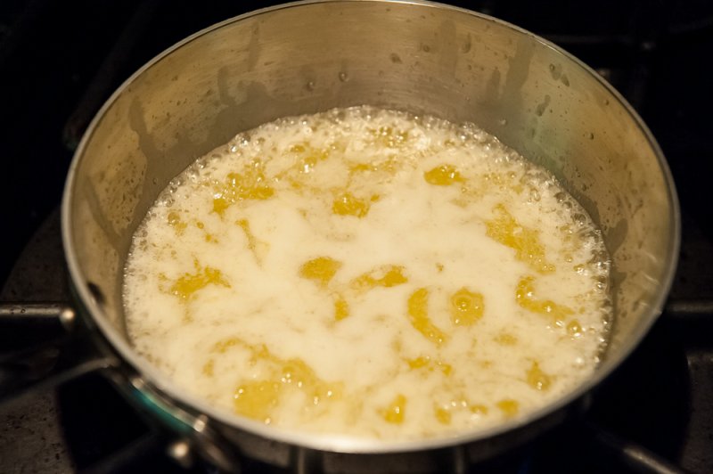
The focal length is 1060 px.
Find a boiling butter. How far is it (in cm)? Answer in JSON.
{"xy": [370, 278], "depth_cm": 33.6}
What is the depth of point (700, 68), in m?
0.400
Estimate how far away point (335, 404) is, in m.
0.300
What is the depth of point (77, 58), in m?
0.380
